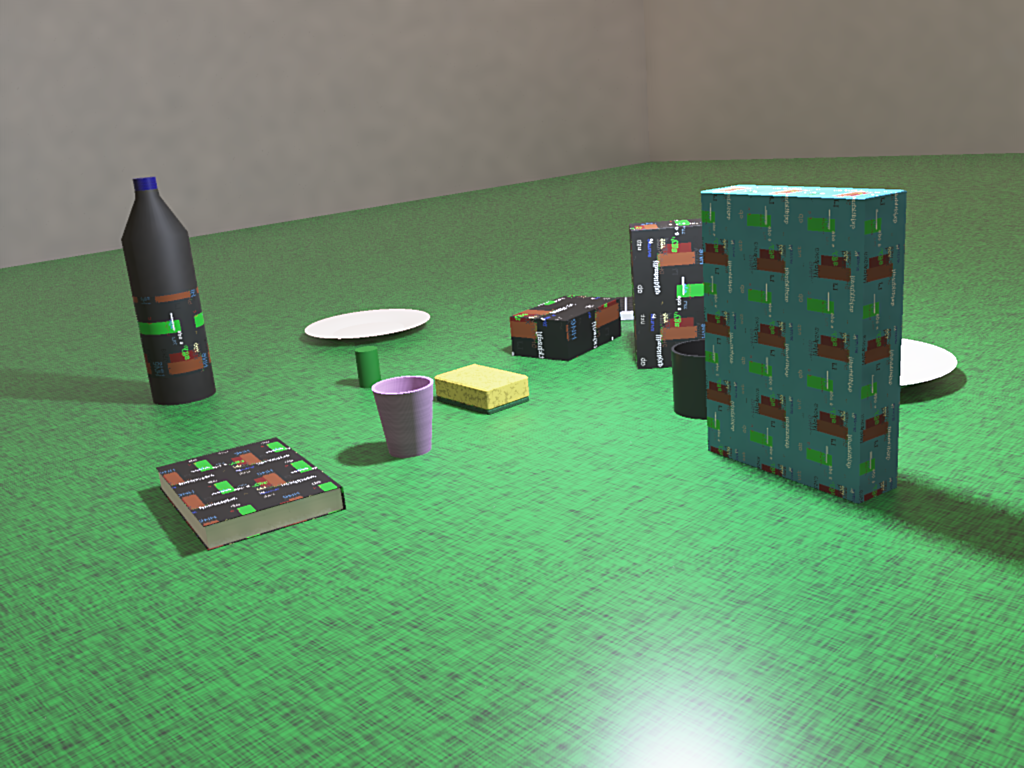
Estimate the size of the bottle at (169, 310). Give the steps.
Real size ≈ 31.1 cm
Edge pixels: (143, 177), (187, 402)
Size in the image = √((187 - 143)² + (402 - 177)²) = 229 px
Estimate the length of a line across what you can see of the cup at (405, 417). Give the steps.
Real size ≈ 5.7 cm
Edge pixels: (379, 417), (431, 417)
Size in the image = 431 - 379 = 52 px
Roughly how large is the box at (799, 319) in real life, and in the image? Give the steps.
Real size ≈ 27.3 cm
Edge pixels: (795, 481), (804, 187)
Size in the image = √((804 - 795)² + (481 - 187)²) = 294 px
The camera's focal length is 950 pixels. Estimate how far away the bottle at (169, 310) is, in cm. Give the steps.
Distance from the camera = focal length · real size / size in the image = 950 · 31.1 / 229 = 129.0 cm
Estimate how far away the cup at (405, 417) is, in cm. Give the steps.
Distance from the camera = focal length · real size / size in the image = 950 · 5.7 / 52 = 104.1 cm
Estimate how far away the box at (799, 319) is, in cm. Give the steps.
Distance from the camera = focal length · real size / size in the image = 950 · 27.3 / 294 = 88.2 cm
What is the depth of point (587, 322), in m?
1.420
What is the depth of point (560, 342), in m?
1.388
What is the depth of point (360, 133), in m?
3.917
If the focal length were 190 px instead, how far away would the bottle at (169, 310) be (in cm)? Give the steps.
Distance from the camera = focal length · real size / size in the image = 190 · 31.1 / 229 = 25.8 cm
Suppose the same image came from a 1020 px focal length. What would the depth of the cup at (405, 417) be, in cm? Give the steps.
Distance from the camera = focal length · real size / size in the image = 1020 · 5.7 / 52 = 111.8 cm
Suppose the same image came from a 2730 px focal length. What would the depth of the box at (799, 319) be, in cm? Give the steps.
Distance from the camera = focal length · real size / size in the image = 2730 · 27.3 / 294 = 253.5 cm
